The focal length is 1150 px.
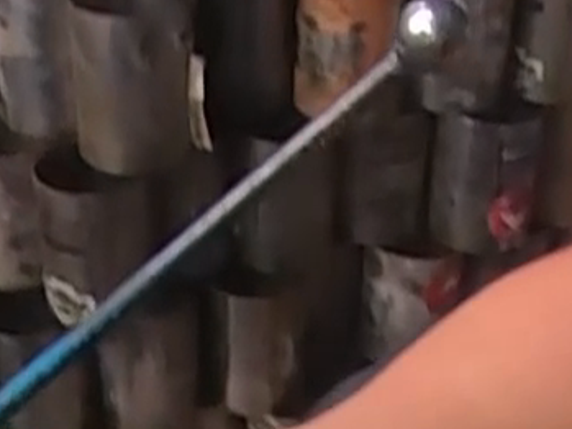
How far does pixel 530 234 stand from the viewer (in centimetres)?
101.8

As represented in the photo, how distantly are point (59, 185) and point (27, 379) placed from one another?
36.8 cm

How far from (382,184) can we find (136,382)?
27.0 cm

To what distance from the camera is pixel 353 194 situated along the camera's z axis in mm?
983

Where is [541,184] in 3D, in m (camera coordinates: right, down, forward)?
(0.217, -0.026, 0.988)

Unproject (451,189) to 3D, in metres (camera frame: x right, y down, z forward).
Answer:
(0.145, -0.022, 1.022)

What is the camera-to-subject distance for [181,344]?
3.213ft

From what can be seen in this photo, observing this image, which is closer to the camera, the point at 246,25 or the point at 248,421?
the point at 246,25

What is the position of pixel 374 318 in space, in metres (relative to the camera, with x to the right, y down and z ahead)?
(0.082, 0.096, 1.076)

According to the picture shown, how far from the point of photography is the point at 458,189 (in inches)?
39.71

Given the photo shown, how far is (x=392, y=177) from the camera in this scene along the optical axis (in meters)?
0.991

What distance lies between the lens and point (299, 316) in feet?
3.366

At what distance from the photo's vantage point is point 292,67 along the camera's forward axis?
0.915 metres

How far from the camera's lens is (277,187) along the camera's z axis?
36.08 inches

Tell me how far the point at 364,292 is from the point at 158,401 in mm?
212

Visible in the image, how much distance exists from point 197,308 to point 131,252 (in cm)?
10.1

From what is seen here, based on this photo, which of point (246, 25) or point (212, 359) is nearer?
point (246, 25)

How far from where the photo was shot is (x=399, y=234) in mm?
1050

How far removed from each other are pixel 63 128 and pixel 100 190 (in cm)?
8.9

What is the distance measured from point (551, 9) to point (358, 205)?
0.229 m
